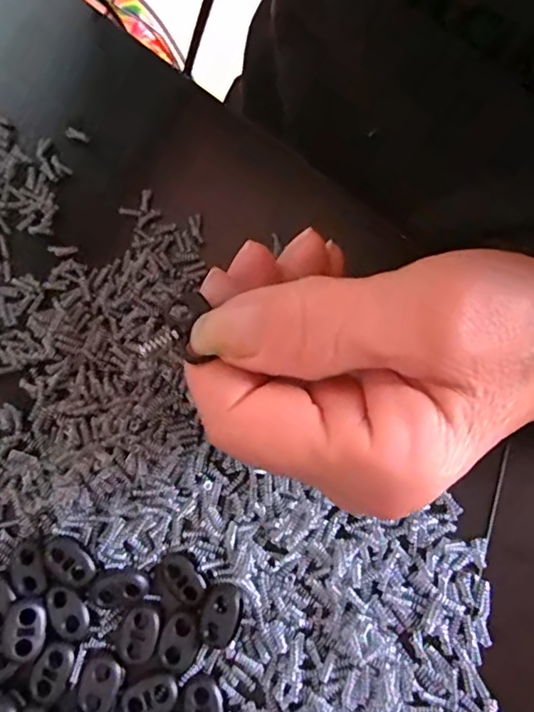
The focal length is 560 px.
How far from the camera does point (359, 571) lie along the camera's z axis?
0.209m

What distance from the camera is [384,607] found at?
207 millimetres

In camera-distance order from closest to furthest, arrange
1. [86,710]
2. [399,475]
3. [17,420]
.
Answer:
[399,475], [86,710], [17,420]

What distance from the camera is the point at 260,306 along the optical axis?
0.133 meters

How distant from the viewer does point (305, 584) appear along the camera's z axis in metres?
0.211

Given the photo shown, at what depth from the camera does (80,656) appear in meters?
0.208

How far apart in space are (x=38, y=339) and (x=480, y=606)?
20.7 centimetres

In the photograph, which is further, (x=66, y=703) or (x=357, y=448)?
(x=66, y=703)

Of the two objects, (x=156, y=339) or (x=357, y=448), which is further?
(x=156, y=339)

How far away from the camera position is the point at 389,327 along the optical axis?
11.8 cm

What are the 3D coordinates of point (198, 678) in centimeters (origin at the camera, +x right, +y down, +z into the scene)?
(-2.5, 11.8, 20.4)

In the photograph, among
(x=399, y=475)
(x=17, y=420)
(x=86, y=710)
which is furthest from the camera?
(x=17, y=420)

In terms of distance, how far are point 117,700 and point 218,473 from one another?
0.088m

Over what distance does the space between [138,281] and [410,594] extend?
168 mm

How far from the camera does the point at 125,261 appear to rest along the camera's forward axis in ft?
0.813

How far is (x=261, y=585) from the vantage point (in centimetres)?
21.0

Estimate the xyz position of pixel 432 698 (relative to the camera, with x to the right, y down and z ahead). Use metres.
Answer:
(0.059, 0.123, 0.199)

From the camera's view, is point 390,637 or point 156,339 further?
point 156,339

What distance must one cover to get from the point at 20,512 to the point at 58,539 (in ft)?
0.072

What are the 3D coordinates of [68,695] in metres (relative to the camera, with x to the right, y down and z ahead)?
(-0.073, 0.124, 0.203)

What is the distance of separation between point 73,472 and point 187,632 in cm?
7.4

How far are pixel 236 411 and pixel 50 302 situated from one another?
5.90 inches

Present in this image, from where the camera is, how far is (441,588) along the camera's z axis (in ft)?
0.682
